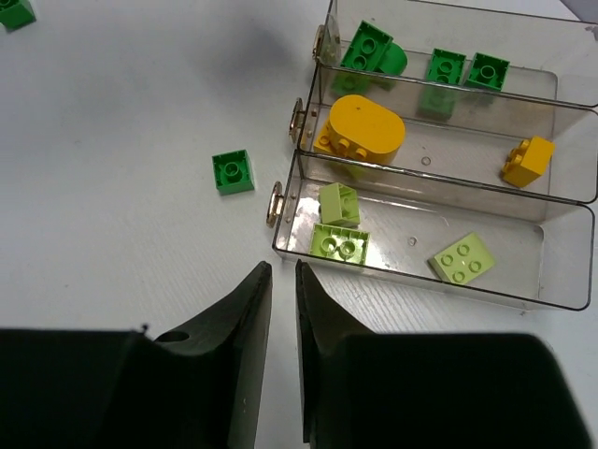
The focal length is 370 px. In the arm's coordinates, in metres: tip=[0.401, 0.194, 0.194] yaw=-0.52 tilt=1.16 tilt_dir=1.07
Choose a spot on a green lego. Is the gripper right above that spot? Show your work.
Green lego: at (465, 259)
Going straight down, the gripper lands at: (299, 303)
Offset right in the image ≈ 0.137 m
Offset up in the image ≈ 0.034 m
Image right, in the arm's axes = (cos(yaw), sin(yaw)) = (cos(-0.52), sin(-0.52)) = (0.868, -0.497)
Image up, in the arm's axes = (-sin(yaw), cos(yaw)) = (0.497, 0.868)
Move = offset right × image right + offset up × image up = 0.137 × (0.868, -0.497) + 0.034 × (0.497, 0.868) = (0.136, -0.039) m
Target = tip + move = (0.401, 0.194) + (0.136, -0.039) = (0.537, 0.155) m
Length of the move = √(0.136² + (-0.039)²) = 0.141 m
Lined up (within 0.02 m)? 0.141 ≥ 0.02, so no
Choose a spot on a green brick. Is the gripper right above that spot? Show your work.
Green brick: at (339, 205)
Going straight down, the gripper lands at: (299, 303)
Offset right in the image ≈ 0.034 m
Offset up in the image ≈ 0.076 m
Image right, in the arm's axes = (cos(yaw), sin(yaw)) = (cos(-0.52), sin(-0.52)) = (0.868, -0.497)
Image up, in the arm's axes = (-sin(yaw), cos(yaw)) = (0.497, 0.868)
Move = offset right × image right + offset up × image up = 0.034 × (0.868, -0.497) + 0.076 × (0.497, 0.868) = (0.067, 0.049) m
Target = tip + move = (0.401, 0.194) + (0.067, 0.049) = (0.468, 0.243) m
Length of the move = √(0.067² + 0.049²) = 0.083 m
Lined up (within 0.02 m)? 0.083 ≥ 0.02, so no
